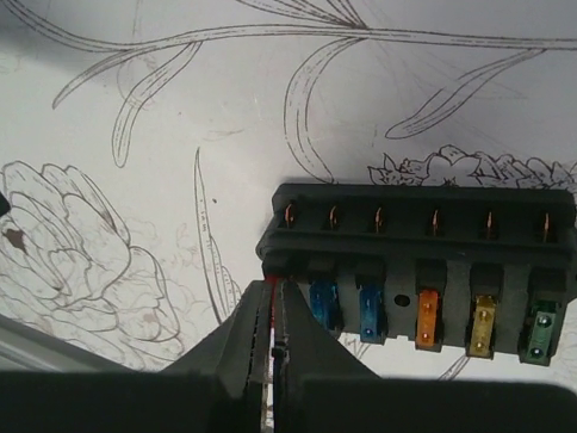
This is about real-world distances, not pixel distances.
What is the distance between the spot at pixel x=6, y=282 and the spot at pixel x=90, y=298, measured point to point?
5.9 centimeters
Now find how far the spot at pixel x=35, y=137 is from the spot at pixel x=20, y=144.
1.0 centimeters
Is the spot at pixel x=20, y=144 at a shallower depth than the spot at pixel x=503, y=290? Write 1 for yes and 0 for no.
0
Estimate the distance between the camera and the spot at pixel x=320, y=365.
8.0 centimeters
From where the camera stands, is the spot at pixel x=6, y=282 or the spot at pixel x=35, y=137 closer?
the spot at pixel x=35, y=137
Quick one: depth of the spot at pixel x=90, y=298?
24.5 centimeters
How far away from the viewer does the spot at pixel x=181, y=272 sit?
21.2 centimeters
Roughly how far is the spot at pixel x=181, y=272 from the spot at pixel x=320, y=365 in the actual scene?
14.3 centimeters
